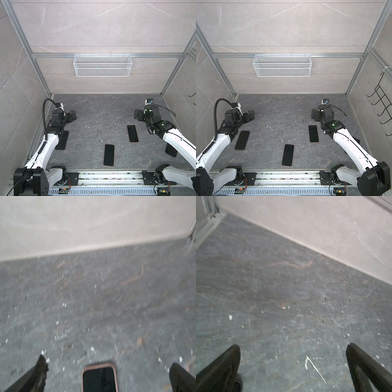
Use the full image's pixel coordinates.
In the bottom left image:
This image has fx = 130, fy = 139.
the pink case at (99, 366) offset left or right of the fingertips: 0.7 inches to the left
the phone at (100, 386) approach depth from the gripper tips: 3.8 inches
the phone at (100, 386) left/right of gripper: left
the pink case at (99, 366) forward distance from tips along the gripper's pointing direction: 4.9 inches
